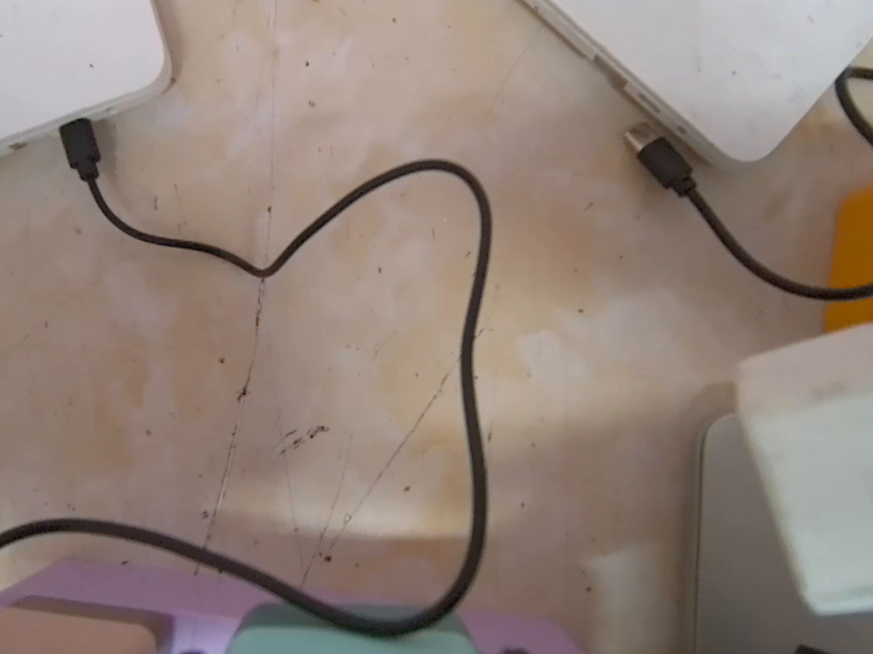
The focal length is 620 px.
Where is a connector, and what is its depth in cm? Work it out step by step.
Position in the image: (654, 151)
Endpoints: (634, 128), (690, 191)
Apparent size = √((690 - 634)² + (191 - 128)²) = 84 px
Actual size ≈ 2.5 cm
Depth = focal length × actual size / apparent size = 620 × 2.5 / 84 = 18.5 cm
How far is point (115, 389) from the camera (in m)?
0.190
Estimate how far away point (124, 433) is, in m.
0.188
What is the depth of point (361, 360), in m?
0.188
